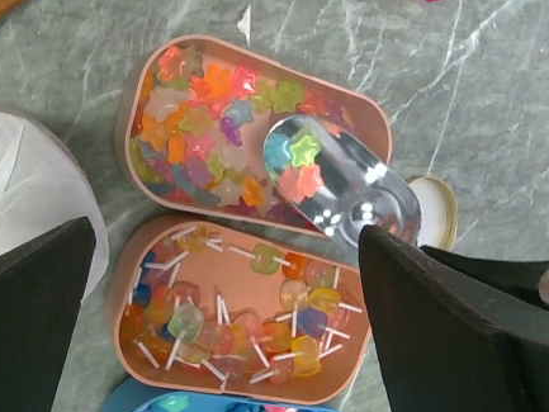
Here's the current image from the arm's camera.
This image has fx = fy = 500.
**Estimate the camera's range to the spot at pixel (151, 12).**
30.0 cm

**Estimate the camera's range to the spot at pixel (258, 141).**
33.3 cm

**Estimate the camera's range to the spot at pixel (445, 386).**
9.1 cm

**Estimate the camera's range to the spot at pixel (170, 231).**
28.5 cm

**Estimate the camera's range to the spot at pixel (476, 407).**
8.0 cm

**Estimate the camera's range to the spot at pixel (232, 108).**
32.0 cm

